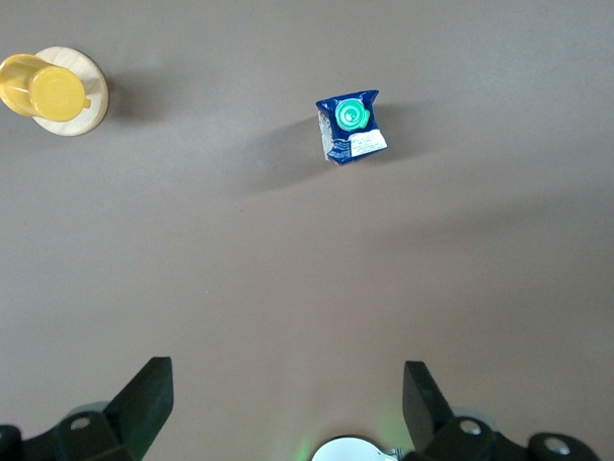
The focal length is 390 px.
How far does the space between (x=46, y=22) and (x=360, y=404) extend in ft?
2.652

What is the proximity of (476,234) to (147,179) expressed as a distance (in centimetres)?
54.5

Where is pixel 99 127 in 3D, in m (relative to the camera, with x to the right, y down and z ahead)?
(-0.330, -0.164, 0.628)

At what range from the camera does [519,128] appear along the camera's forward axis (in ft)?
1.965

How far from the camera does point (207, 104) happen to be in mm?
614

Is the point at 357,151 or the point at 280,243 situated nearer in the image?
the point at 357,151

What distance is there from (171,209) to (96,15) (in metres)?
0.308

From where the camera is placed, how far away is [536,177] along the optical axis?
2.011ft

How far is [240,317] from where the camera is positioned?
0.685 m

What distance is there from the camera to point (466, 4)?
56.7 centimetres

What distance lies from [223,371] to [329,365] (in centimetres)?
19.3

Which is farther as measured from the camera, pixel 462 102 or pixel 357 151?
pixel 462 102

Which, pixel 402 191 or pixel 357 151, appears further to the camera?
pixel 402 191

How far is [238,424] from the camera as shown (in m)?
0.728

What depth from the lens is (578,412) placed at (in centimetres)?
69.3

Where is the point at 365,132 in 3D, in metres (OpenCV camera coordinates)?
(0.063, -0.105, 0.421)

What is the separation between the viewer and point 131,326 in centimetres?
69.7

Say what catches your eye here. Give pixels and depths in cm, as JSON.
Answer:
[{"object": "yellow cup", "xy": [36, 86], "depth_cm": 46.0}]
